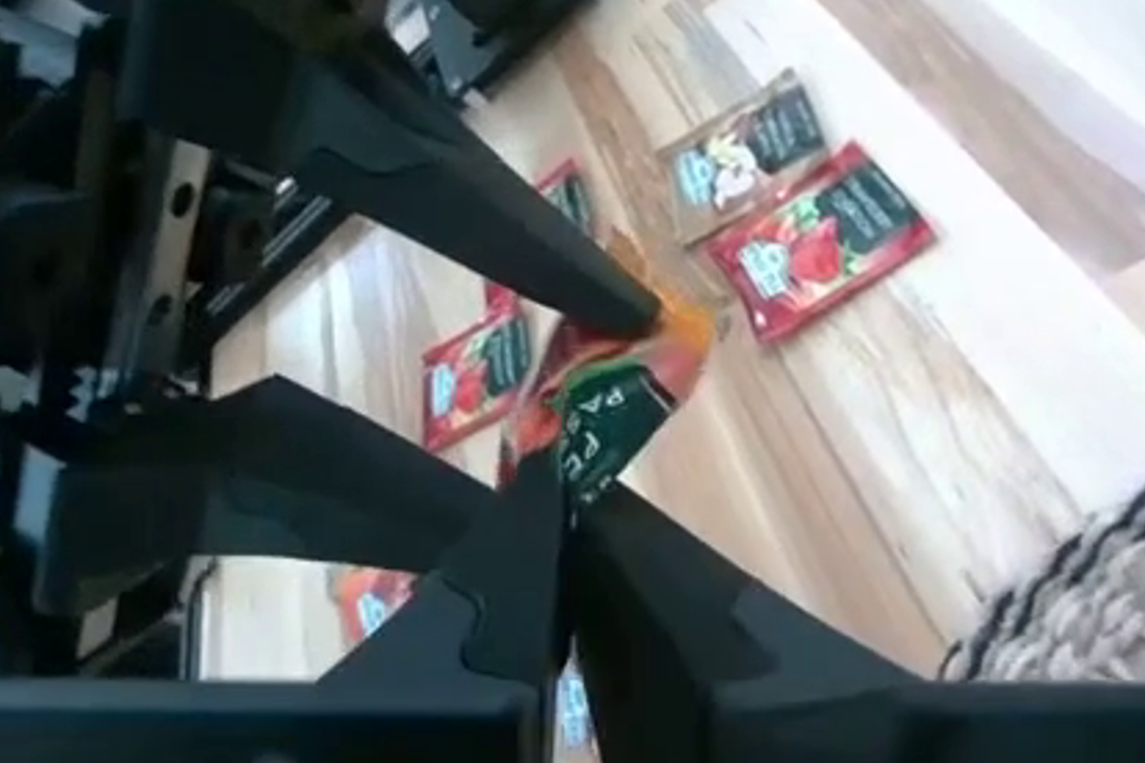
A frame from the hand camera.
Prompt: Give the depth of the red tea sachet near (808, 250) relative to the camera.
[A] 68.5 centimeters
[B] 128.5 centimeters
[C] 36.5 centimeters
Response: C

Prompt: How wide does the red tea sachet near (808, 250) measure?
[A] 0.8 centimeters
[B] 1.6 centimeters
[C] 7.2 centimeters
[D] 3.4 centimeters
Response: C

